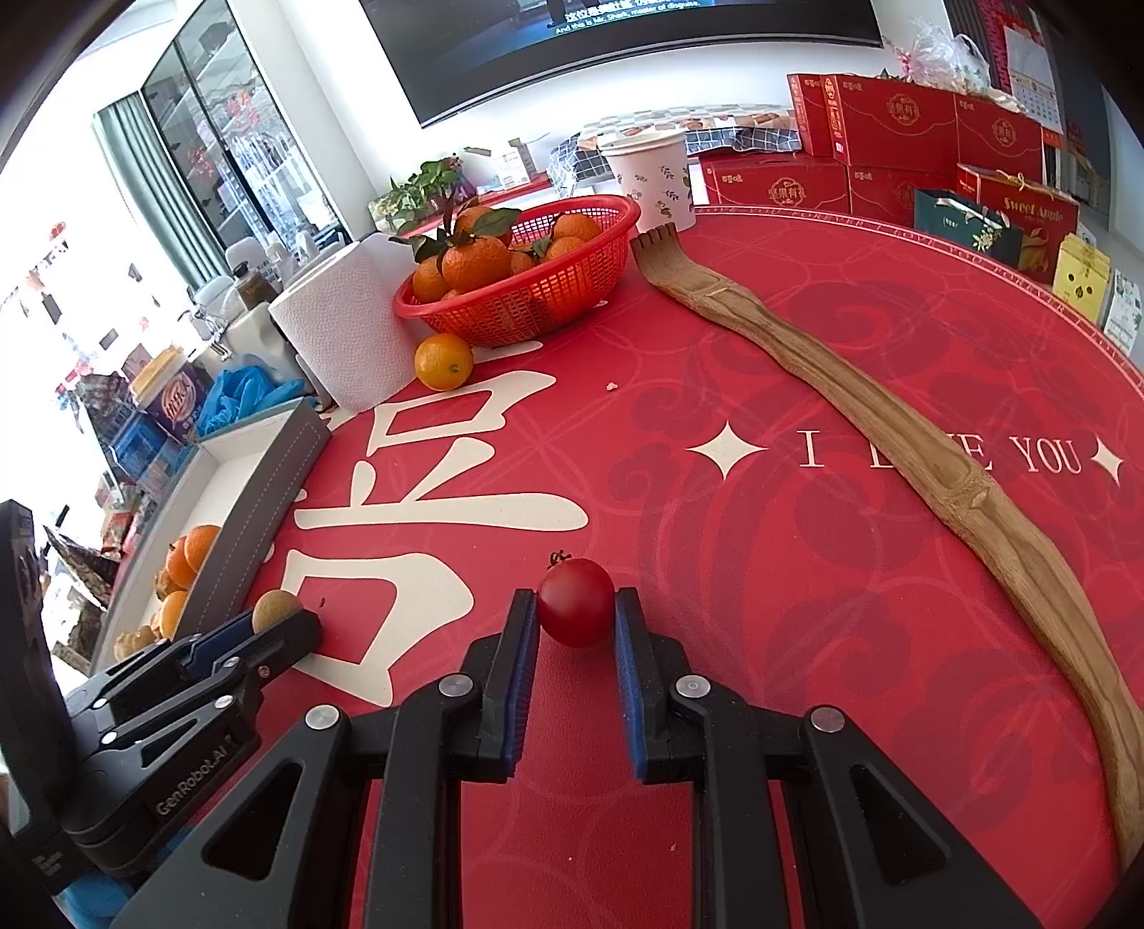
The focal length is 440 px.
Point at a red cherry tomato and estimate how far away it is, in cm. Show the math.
Location: (573, 594)
Endpoints: (575, 558), (575, 647)
Size in the image = 647 - 558 = 89 px
Real size ≈ 2.4 cm
Depth = focal length * real size / size in the image = 440 * 2.4 / 89 = 11.9 cm
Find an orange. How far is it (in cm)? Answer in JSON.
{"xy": [442, 362], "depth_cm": 22.7}
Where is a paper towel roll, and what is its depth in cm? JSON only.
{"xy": [335, 314], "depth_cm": 22.5}
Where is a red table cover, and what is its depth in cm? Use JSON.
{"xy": [804, 579], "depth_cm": 11.6}
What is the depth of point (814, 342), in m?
0.165
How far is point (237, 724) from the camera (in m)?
0.085
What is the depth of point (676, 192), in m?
0.282
